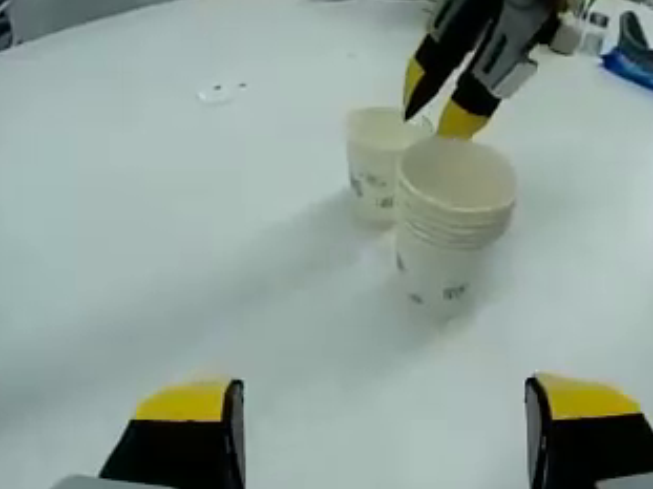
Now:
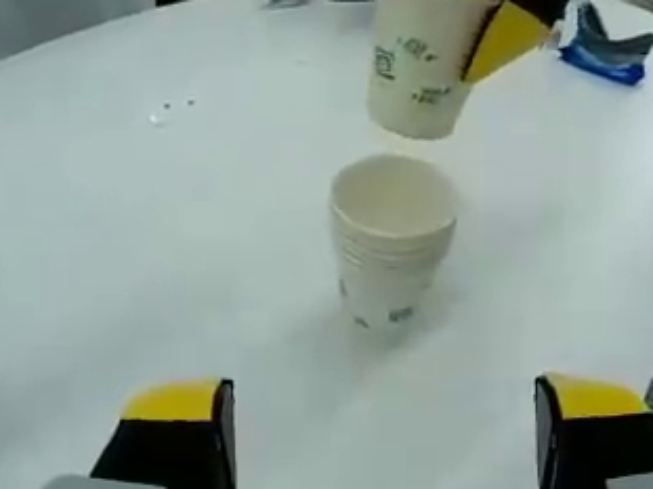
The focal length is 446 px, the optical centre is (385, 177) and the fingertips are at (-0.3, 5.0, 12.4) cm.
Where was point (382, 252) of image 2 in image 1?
[442, 229]
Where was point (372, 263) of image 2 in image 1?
[433, 239]
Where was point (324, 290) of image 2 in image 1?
[377, 268]
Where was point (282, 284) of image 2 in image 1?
[330, 264]
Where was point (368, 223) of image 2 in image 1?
[438, 196]
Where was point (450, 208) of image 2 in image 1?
[511, 188]
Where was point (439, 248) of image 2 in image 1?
[497, 228]
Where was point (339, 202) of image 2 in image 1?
[406, 176]
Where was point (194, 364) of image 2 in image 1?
[234, 342]
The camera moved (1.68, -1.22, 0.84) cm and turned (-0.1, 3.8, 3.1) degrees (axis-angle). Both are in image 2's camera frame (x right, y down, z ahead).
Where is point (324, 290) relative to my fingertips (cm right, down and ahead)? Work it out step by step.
Same point in image 1: (377, 268)
Lens distortion: too large to triangulate
Depth ≈ 33.2 cm
Right of the camera ≈ -4.6 cm
Down from the camera ≈ 8.7 cm
From the fingertips = (right, down, depth) − fingertips = (-4.6, 8.7, 33.2) − (-0.3, 5.0, 12.4) = (-4.3, 3.7, 20.8) cm
Is that point where the fingertips would close? no
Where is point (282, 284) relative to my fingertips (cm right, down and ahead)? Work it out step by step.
Same point in image 1: (330, 264)
Lens distortion: too large to triangulate
Depth ≈ 33.3 cm
Right of the camera ≈ -8.0 cm
Down from the camera ≈ 8.3 cm
From the fingertips = (right, down, depth) − fingertips = (-8.0, 8.3, 33.3) − (-0.3, 5.0, 12.4) = (-7.7, 3.3, 20.9) cm
Is that point where the fingertips would close? no
